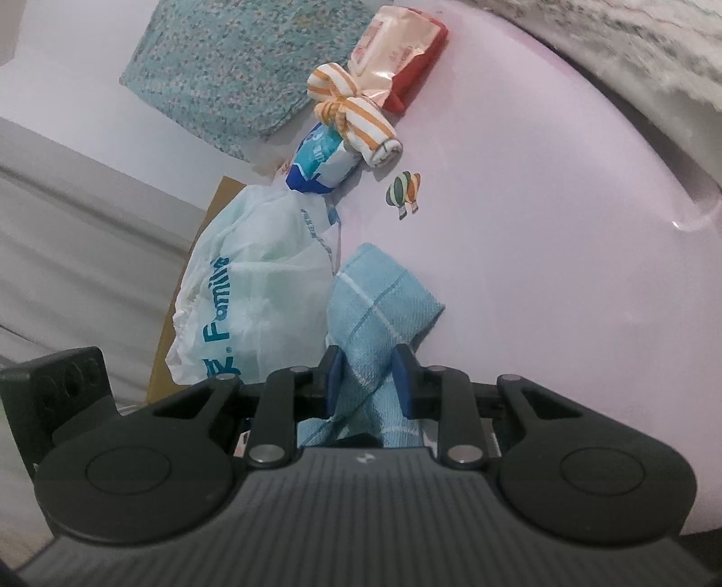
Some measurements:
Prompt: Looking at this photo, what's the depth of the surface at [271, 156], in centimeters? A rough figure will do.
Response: 196 cm, roughly.

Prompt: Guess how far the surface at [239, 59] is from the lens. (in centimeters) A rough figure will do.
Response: I'd say 149 cm.

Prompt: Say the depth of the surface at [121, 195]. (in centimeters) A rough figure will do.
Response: The surface at [121, 195] sits about 160 cm away.

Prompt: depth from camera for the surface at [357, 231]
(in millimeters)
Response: The depth is 290 mm.

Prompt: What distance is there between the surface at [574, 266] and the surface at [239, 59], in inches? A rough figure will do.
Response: It comes to 77 in.

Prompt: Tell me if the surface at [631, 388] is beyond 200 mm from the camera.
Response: nope

